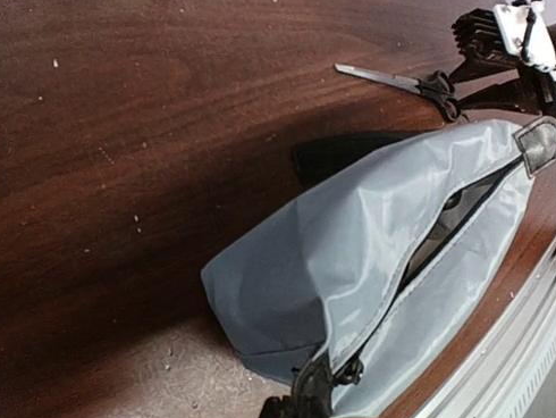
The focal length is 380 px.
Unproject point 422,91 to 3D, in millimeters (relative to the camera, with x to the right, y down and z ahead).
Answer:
(128, -105, 313)

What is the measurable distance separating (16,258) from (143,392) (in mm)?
85

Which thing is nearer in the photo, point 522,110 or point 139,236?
point 139,236

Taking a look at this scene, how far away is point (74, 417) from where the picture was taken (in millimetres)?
140

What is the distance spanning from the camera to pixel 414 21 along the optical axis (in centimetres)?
34.5

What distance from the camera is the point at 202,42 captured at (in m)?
0.214

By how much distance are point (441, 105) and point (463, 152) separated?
0.177 m

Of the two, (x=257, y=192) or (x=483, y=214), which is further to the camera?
(x=257, y=192)

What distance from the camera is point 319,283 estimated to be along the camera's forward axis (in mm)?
115

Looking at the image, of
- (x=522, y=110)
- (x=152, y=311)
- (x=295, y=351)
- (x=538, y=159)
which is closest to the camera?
(x=295, y=351)

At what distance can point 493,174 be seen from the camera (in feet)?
0.605

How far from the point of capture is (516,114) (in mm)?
433

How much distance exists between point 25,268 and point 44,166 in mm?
48

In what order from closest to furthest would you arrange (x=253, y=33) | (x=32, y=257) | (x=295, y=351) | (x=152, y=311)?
(x=295, y=351), (x=32, y=257), (x=152, y=311), (x=253, y=33)

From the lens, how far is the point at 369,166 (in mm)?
152

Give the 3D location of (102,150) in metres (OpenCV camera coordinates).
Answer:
(-0.086, -0.029, 0.173)

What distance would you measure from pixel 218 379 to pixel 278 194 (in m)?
0.107

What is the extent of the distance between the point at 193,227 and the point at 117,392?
8.9 centimetres

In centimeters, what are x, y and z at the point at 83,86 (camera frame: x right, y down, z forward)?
(-10.1, -6.3, 17.4)

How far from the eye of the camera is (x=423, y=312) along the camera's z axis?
0.148m

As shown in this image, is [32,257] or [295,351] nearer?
[295,351]

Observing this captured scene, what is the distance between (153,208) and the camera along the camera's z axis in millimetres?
181

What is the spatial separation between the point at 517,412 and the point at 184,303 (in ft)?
1.190
